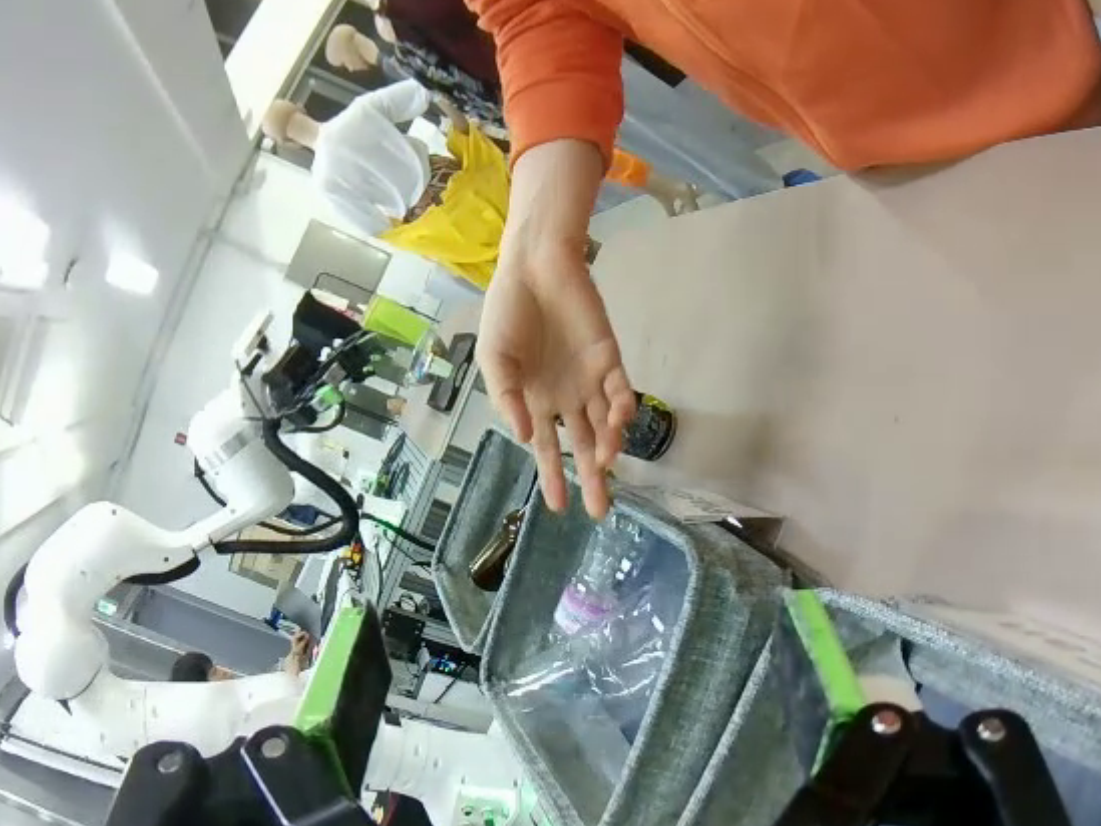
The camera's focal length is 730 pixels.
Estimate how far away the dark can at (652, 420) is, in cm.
69.3
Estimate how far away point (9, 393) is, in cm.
257.1
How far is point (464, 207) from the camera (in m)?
2.431
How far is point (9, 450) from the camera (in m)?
2.719
